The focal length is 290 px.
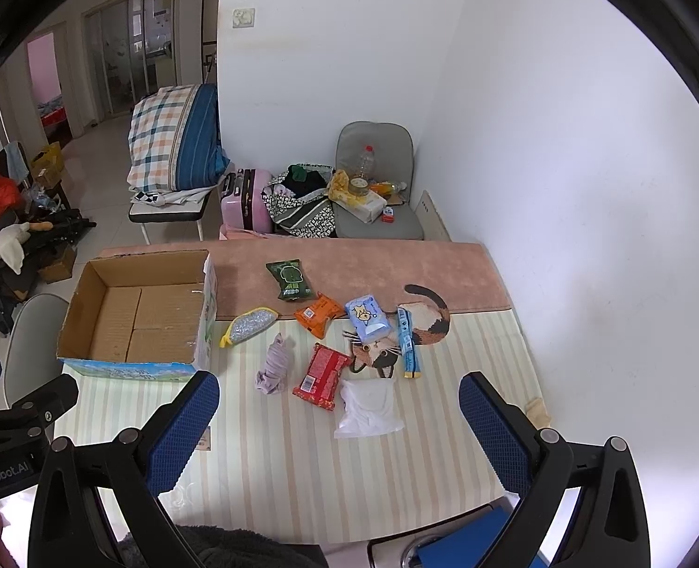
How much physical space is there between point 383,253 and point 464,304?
0.839ft

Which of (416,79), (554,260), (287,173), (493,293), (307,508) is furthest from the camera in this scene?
(287,173)

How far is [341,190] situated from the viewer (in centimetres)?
125.3

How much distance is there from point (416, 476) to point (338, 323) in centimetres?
36.0

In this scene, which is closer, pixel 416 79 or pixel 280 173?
pixel 416 79

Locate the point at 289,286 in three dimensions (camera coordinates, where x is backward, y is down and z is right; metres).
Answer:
(-0.598, 0.005, -0.126)

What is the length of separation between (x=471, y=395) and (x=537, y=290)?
0.702m

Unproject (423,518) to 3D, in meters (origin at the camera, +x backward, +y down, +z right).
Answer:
(-0.397, 0.441, 0.147)

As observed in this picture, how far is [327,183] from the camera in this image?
1386 mm

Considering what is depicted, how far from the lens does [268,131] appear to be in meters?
1.171

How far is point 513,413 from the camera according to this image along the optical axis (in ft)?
0.253

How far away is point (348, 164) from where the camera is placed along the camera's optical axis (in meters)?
1.290

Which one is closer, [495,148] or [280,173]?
[495,148]

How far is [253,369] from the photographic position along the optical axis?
52.1cm

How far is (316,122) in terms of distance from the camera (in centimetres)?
117.1

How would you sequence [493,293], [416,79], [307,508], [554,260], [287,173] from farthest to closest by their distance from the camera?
[287,173] > [416,79] > [493,293] > [554,260] > [307,508]

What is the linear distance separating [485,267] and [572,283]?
1.027ft

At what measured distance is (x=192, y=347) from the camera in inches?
20.16

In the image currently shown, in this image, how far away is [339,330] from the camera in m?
0.607

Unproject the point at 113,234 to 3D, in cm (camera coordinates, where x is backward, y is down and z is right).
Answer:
(-148.2, -35.5, -163.7)

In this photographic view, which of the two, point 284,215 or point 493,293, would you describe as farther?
point 284,215

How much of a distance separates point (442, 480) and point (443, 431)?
10.3 cm

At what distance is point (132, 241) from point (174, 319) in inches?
57.43
